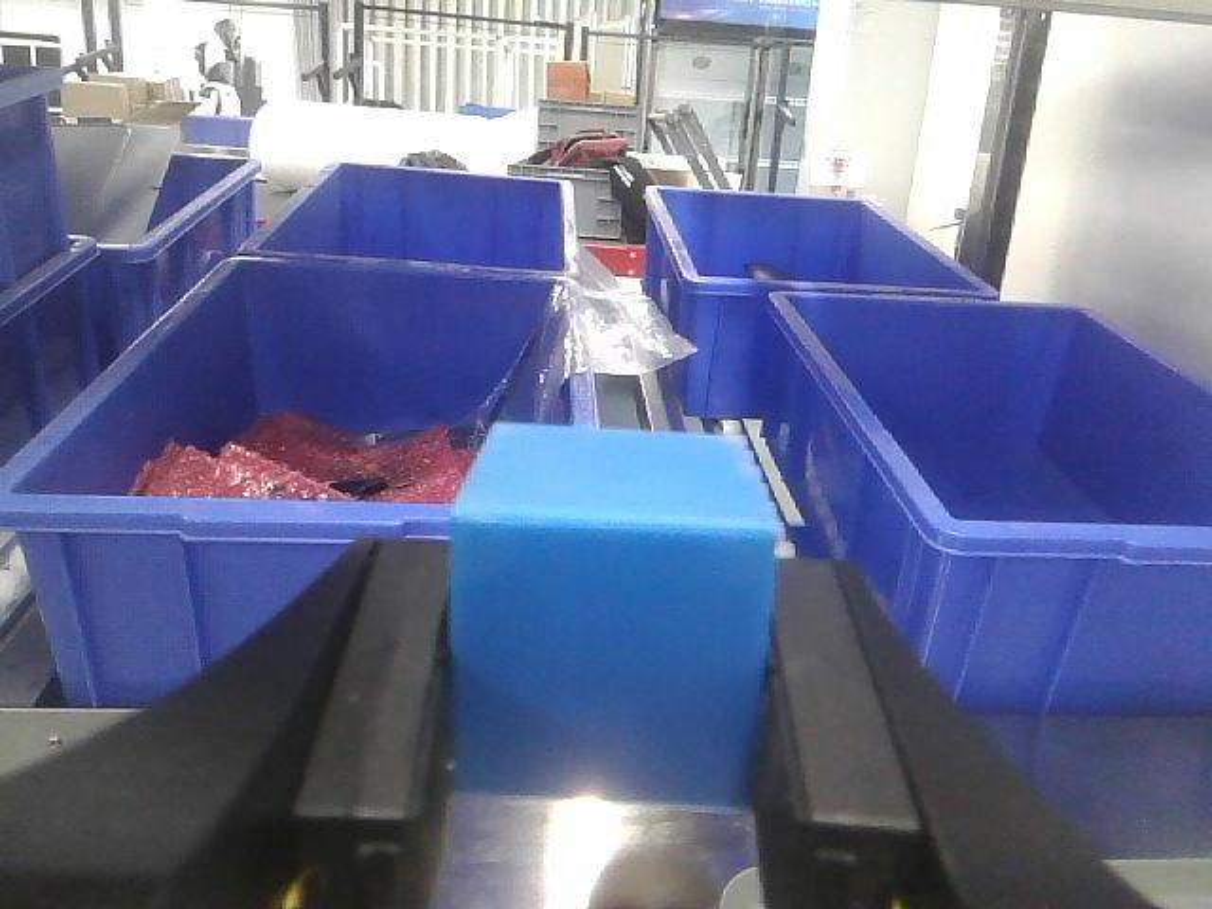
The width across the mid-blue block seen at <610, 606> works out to 3 cm.
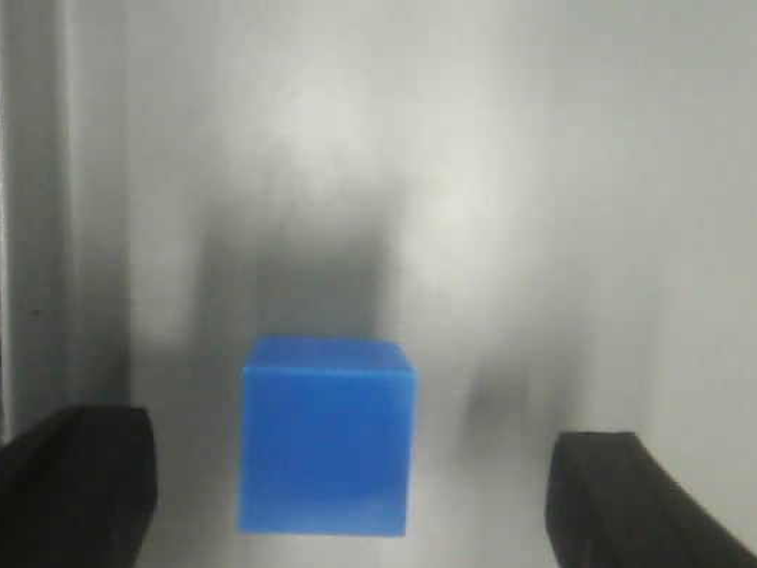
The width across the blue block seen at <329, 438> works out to 3 cm.
